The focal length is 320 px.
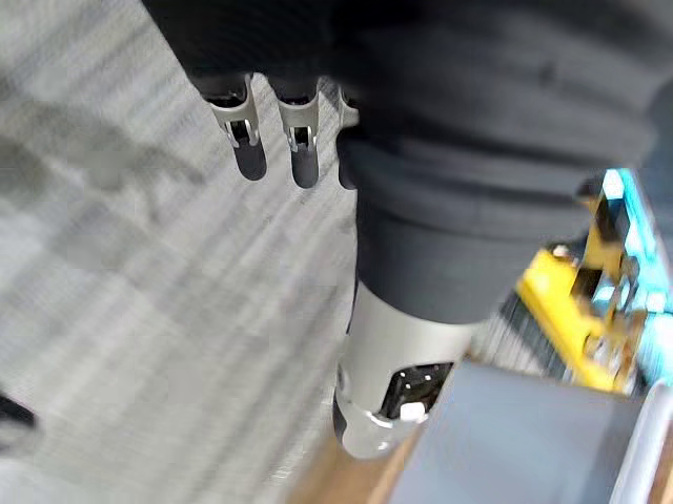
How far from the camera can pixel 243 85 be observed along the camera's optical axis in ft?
0.407

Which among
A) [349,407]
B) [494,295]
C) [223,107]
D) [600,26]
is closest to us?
[600,26]

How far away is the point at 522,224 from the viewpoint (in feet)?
0.182

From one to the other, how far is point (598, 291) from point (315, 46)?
93.5 cm

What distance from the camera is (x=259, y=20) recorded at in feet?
0.208

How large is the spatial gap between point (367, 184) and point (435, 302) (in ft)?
0.088

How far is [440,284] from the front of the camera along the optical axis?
2.37 inches

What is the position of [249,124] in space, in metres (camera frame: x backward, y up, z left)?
(-0.152, 0.066, 0.046)

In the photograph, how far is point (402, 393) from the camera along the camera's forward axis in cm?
7.9

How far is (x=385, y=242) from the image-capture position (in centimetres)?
6.4

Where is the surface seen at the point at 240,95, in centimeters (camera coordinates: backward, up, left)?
(-13.0, 6.8, 4.3)

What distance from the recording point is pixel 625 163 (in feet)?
0.181

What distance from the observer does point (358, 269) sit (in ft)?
0.246

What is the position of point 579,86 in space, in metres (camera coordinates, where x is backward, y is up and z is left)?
(-0.045, 0.025, -0.033)

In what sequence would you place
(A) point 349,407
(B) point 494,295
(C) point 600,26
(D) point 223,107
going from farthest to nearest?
(D) point 223,107 > (A) point 349,407 > (B) point 494,295 > (C) point 600,26

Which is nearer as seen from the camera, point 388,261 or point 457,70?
point 457,70

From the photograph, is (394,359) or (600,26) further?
(394,359)

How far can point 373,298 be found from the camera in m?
0.071

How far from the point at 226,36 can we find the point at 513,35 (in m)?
0.061

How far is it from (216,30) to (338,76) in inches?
1.31
